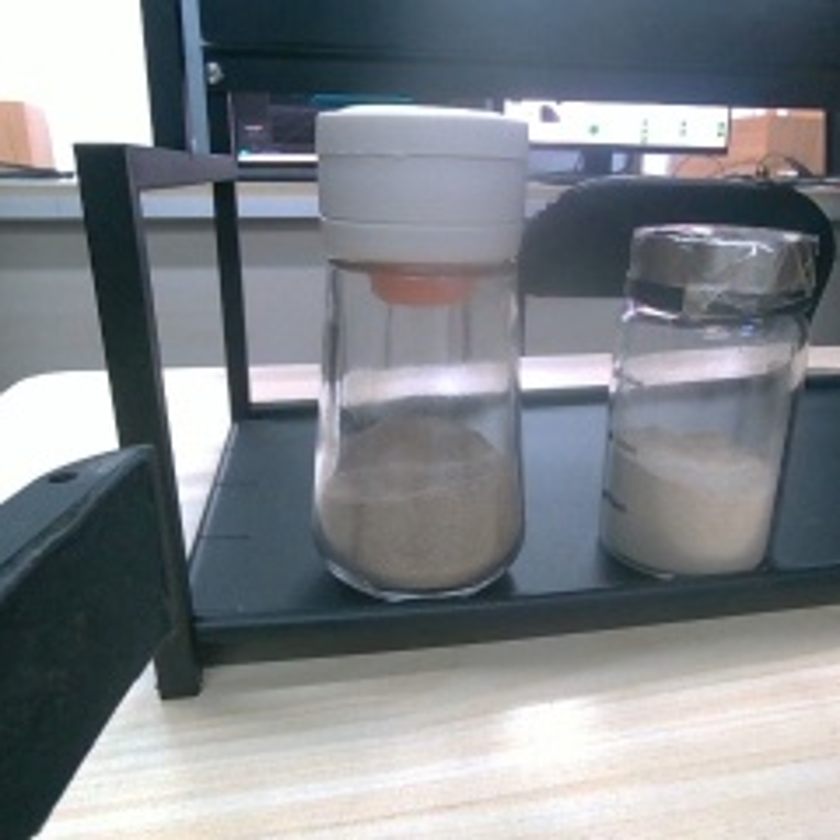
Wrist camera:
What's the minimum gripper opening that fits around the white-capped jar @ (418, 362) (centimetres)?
Somewhere near 6 cm.
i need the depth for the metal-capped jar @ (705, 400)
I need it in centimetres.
The depth is 27 cm.
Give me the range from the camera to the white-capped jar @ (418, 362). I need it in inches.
It's about 9 in away.
